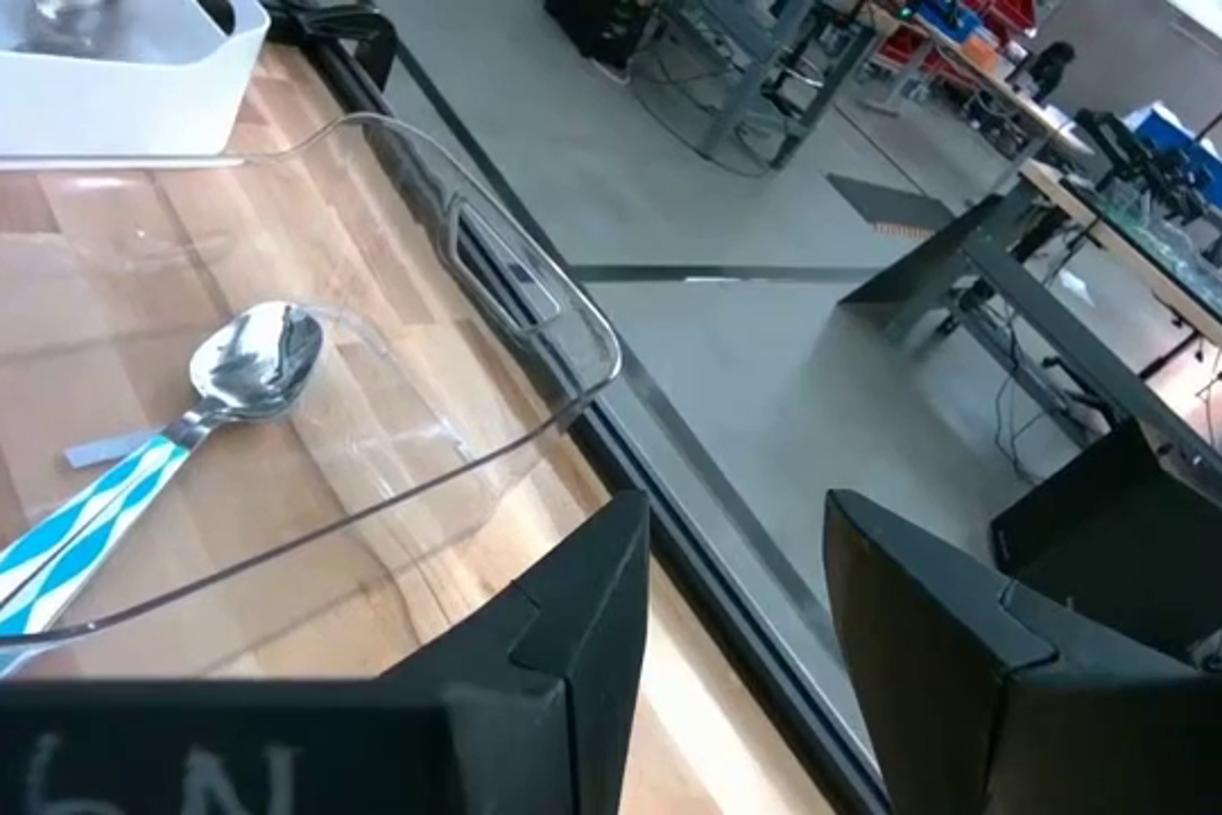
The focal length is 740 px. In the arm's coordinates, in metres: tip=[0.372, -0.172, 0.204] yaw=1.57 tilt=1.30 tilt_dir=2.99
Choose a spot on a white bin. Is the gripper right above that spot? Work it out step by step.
White bin: at (141, 103)
Going straight down, the gripper lands: below the image
Error right in the image ≈ -0.236 m
Error up in the image ≈ 0.300 m
Image right, in the arm's axes = (cos(yaw), sin(yaw)) = (cos(1.57), sin(1.57)) = (0.001, 1.000)
Image up, in the arm's axes = (-sin(yaw), cos(yaw)) = (-1.000, 0.001)
Move = error right · image right + error up · image up = -0.236 · (0.001, 1.000) + 0.300 · (-1.000, 0.001) = (-0.300, -0.236) m
Goal = tip + move = (0.372, -0.172) + (-0.300, -0.236) = (0.072, -0.408) m
Distance to move = √((-0.300)² + (-0.236)²) = 0.382 m
Lined up (within 0.02 m)? 0.382 ≥ 0.02, so no
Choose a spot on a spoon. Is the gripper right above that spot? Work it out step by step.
Spoon: at (252, 363)
Going straight down, the gripper lands: below the image
Error right in the image ≈ -0.123 m
Error up in the image ≈ 0.173 m
Image right, in the arm's axes = (cos(yaw), sin(yaw)) = (cos(1.57), sin(1.57)) = (0.001, 1.000)
Image up, in the arm's axes = (-sin(yaw), cos(yaw)) = (-1.000, 0.001)
Move = error right · image right + error up · image up = -0.123 · (0.001, 1.000) + 0.173 · (-1.000, 0.001) = (-0.173, -0.123) m
Goal = tip + move = (0.372, -0.172) + (-0.173, -0.123) = (0.199, -0.295) m
Distance to move = √((-0.173)² + (-0.123)²) = 0.212 m
Lined up (within 0.02 m)? 0.212 ≥ 0.02, so no
